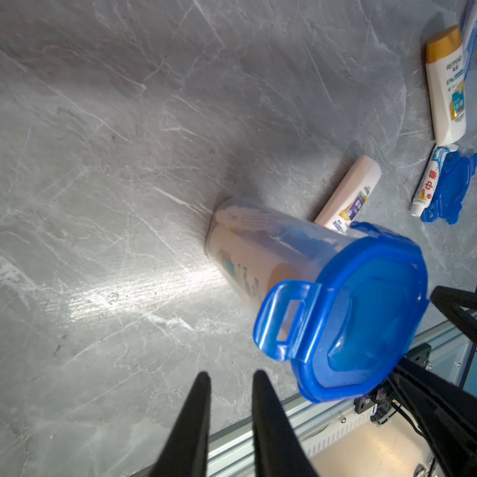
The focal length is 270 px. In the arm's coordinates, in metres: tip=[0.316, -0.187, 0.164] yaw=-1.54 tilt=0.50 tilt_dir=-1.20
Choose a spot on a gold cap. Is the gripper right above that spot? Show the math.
Gold cap: pixel (444, 43)
Where the gripper would land: (150, 248)
Gap right in the image ≈ 0.323 m
Gap up in the image ≈ 0.173 m
Image right, in the arm's axes = (cos(yaw), sin(yaw)) = (cos(-1.54), sin(-1.54)) = (0.031, -1.000)
Image up, in the arm's axes = (-sin(yaw), cos(yaw)) = (1.000, 0.031)
Move = gap right × image right + gap up × image up = 0.323 × (0.031, -1.000) + 0.173 × (1.000, 0.031) = (0.183, -0.318) m
Target = tip + move = (0.316, -0.187) + (0.183, -0.318) = (0.499, -0.505) m
Length of the move = √(0.183² + (-0.318)²) = 0.367 m
Lined up (within 0.02 m)? 0.367 ≥ 0.02, so no
